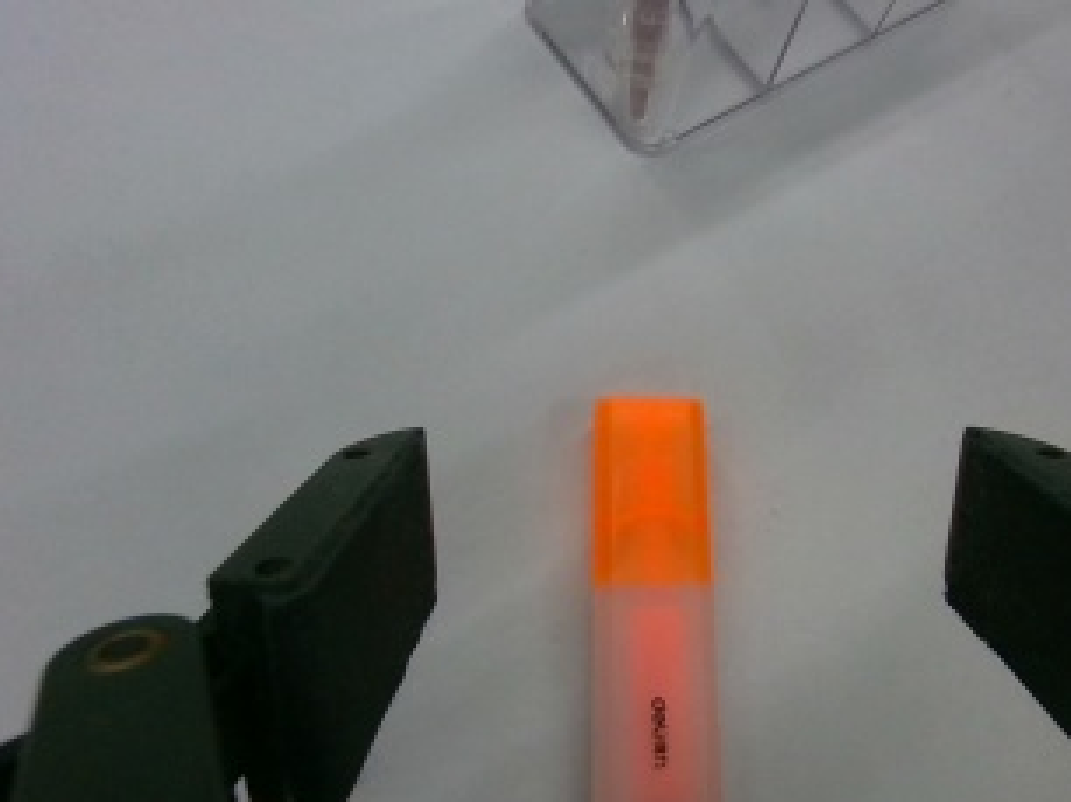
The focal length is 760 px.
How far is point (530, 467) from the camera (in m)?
0.17
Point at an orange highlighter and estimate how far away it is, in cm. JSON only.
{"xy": [659, 779], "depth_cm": 14.3}
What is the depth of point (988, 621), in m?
0.09
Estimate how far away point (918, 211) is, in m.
0.21
